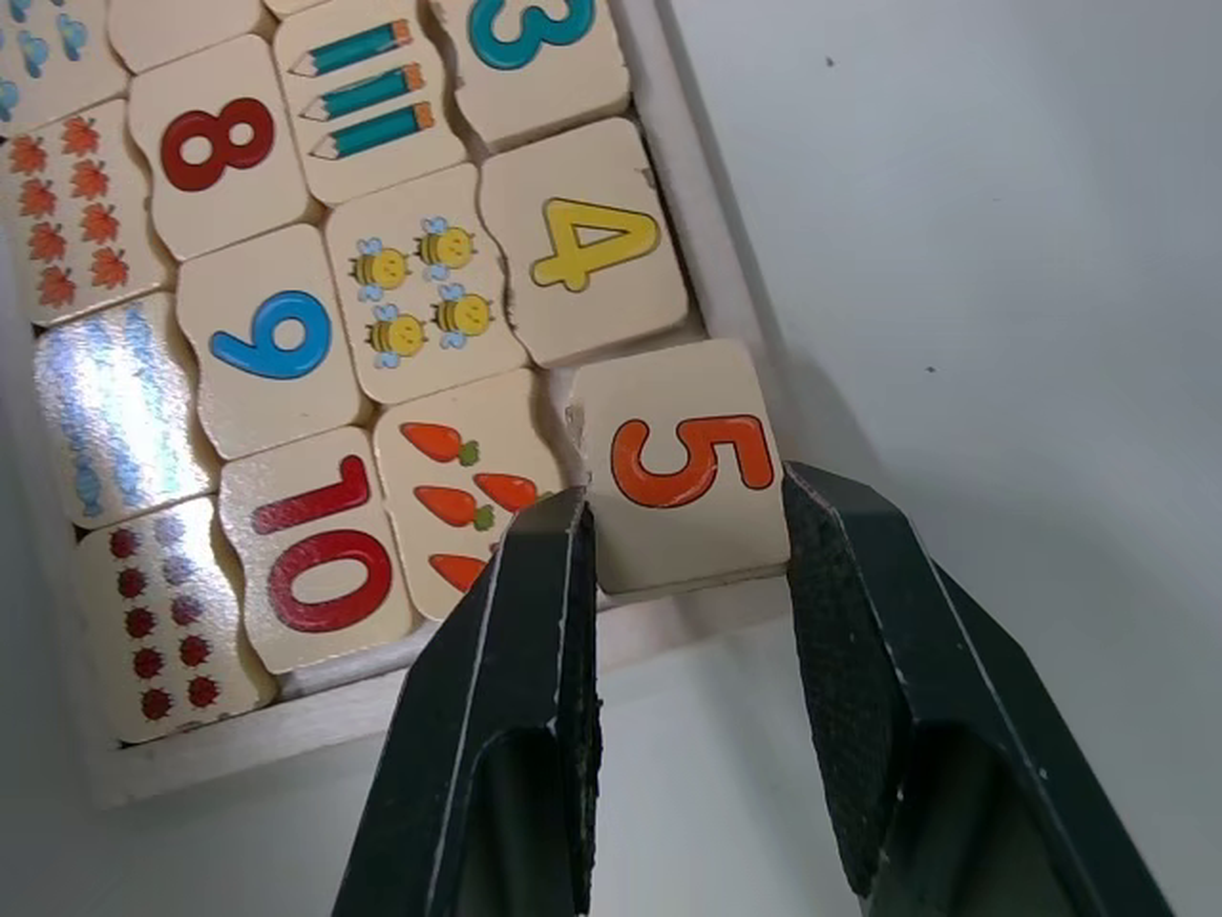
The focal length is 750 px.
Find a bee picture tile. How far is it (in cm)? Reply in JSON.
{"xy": [413, 253], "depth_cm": 12.2}
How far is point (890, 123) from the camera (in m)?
0.12
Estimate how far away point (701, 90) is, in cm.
12.2
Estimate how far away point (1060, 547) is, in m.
0.11
